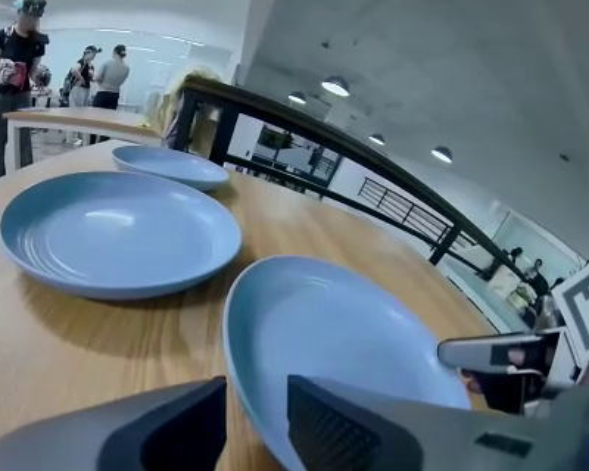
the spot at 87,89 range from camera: 231 centimetres.
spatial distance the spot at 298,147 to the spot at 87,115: 637 centimetres.
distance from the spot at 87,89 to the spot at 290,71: 483 centimetres.
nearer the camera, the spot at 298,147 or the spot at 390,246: The spot at 390,246.
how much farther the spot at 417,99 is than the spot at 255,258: 435 centimetres.
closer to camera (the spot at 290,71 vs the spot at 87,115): The spot at 87,115.
